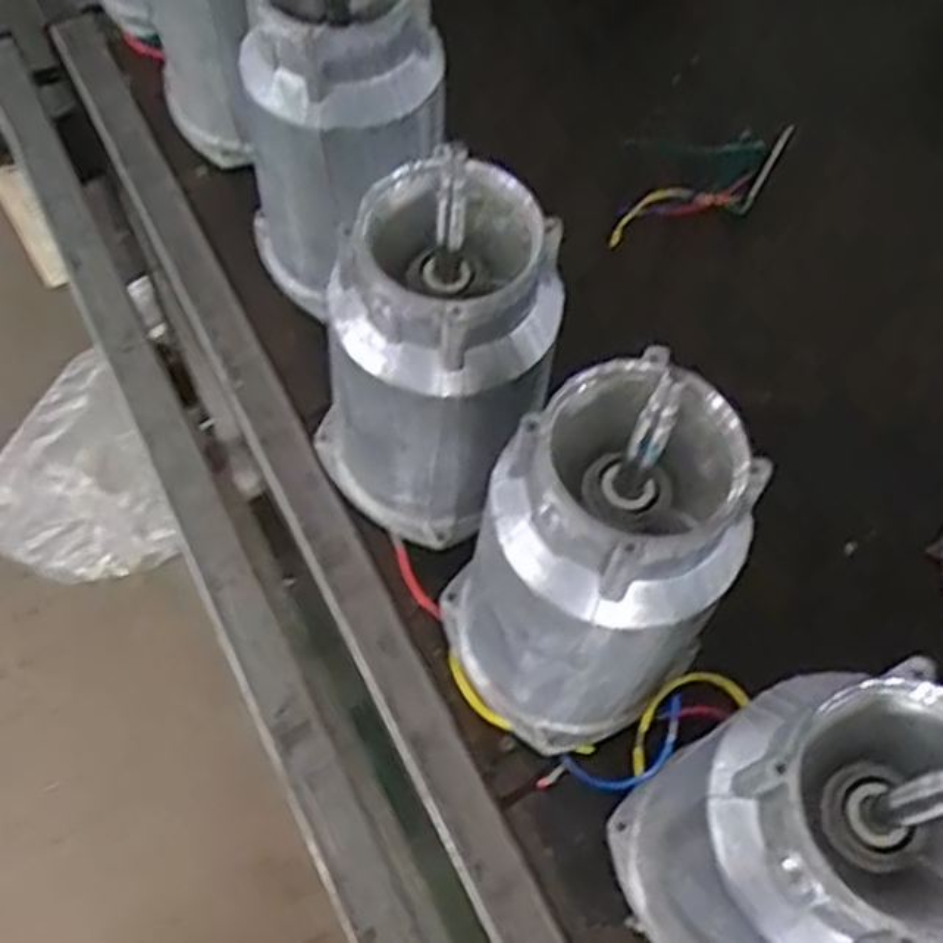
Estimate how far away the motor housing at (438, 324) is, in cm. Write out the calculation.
Endpoints: (475, 158), (396, 537)
Real size ~ 21.2 cm
Size in the image = sqrt((475 - 396)**2 + (537 - 158)**2) = 387 px
Focal length ~ 1000 px
Distance = focal length * real size / size in the image = 1000 * 21.2 / 387 = 54.8 cm
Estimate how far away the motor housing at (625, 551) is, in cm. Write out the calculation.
Endpoints: (695, 372), (503, 728)
Real size ~ 19.9 cm
Size in the image = sqrt((695 - 503)**2 + (728 - 372)**2) = 404 px
Distance = focal length * real size / size in the image = 1000 * 19.9 / 404 = 49.3 cm
